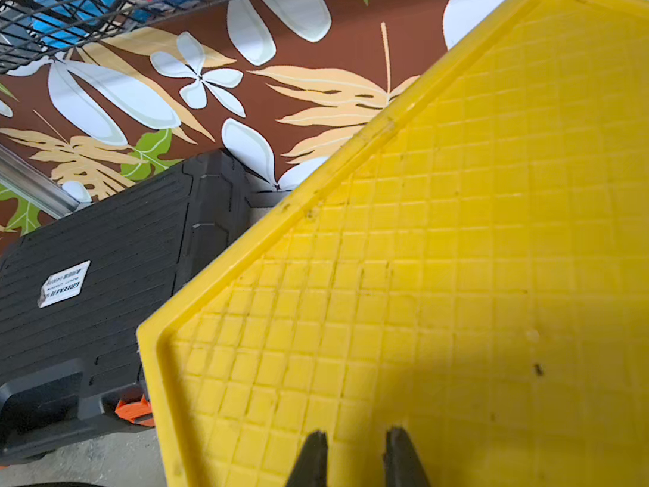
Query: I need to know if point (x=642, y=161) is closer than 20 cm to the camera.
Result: Yes.
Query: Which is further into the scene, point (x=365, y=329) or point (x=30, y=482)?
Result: point (x=30, y=482)
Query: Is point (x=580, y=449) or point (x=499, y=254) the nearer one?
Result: point (x=580, y=449)
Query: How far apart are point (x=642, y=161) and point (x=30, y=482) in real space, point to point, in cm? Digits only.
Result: 59.6
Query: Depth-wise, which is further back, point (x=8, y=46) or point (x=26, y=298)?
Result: point (x=26, y=298)
